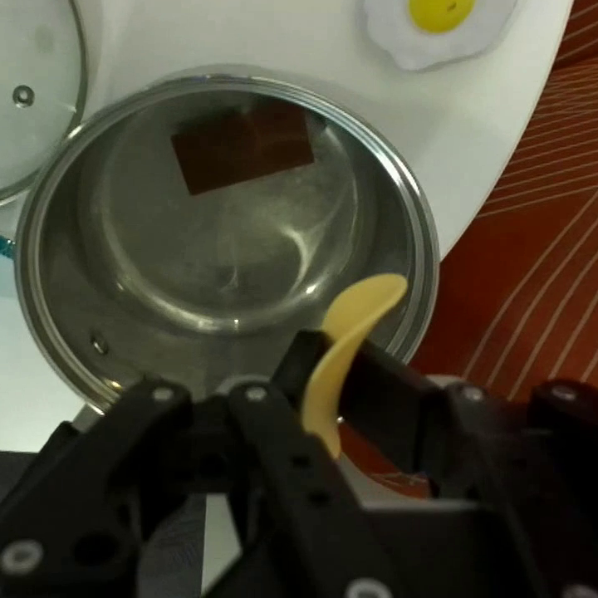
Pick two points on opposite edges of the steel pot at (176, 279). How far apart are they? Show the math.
Actual size ~ 17.1 cm
Edge pixels: (15, 267), (422, 196)
Size in pixels = sqrt((422 - 15)**2 + (267 - 196)**2) = 413 px
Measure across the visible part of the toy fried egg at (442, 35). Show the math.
Actual size ~ 6.1 cm
Edge pixels: (370, 35), (499, 35)
Size in pixels = 499 - 370 = 129 px
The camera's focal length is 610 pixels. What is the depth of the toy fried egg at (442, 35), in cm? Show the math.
Depth = focal length * actual size / size in pixels = 610 * 6.1 / 129 = 28.8 cm
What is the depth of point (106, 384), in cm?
30.1
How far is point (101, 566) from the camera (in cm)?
8.5
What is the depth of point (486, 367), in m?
0.366
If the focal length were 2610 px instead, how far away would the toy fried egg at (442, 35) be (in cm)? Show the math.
Depth = focal length * actual size / size in pixels = 2610 * 6.1 / 129 = 123.4 cm
